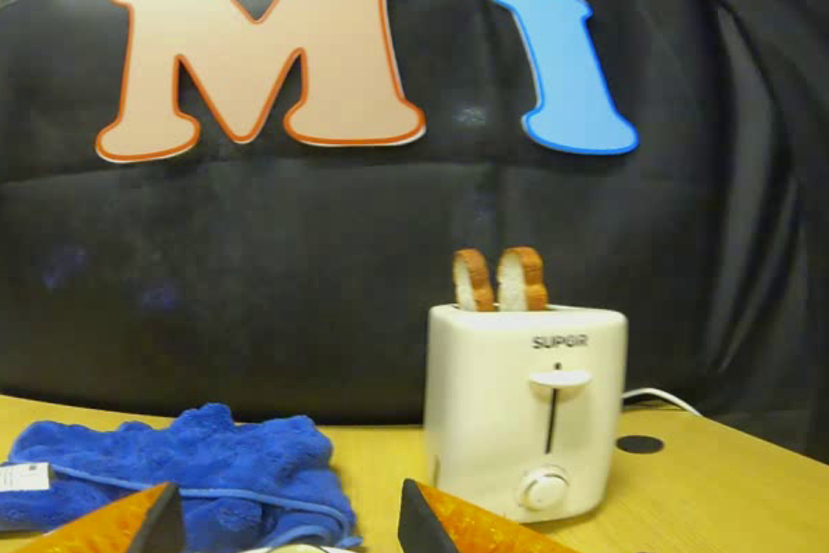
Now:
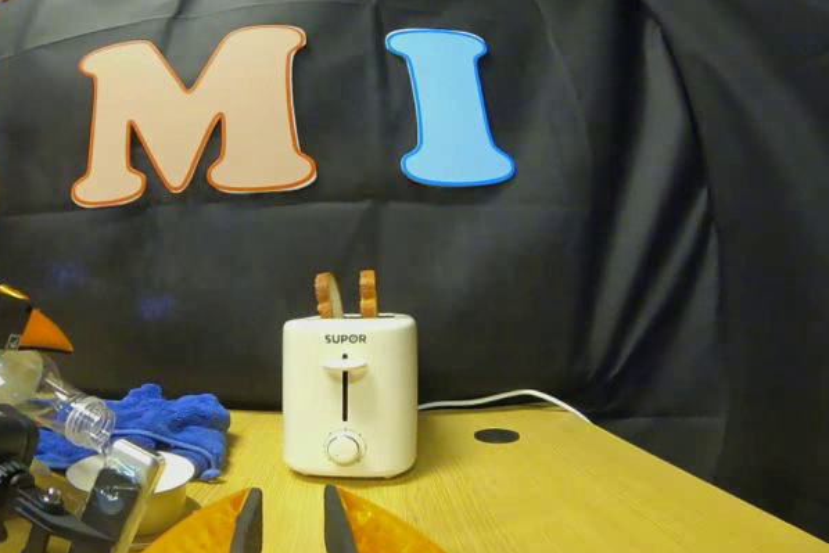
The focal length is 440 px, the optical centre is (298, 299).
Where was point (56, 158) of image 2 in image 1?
[74, 108]
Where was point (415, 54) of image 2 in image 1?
[520, 7]
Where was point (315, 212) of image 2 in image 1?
[421, 175]
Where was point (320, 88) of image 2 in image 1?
[418, 31]
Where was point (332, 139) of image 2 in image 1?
[439, 88]
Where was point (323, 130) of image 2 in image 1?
[428, 78]
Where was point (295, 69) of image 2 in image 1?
[389, 7]
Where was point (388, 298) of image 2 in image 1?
hidden
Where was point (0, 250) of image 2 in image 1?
out of view
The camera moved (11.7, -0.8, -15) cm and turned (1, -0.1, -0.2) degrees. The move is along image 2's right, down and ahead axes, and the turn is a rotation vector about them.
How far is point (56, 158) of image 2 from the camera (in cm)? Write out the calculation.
In image 1: (74, 108)
Lens distortion: too large to triangulate
Estimated depth ≈ 61.9 cm
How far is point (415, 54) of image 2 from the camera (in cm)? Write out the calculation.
In image 1: (520, 7)
Lens distortion: too large to triangulate
Estimated depth ≈ 56.6 cm
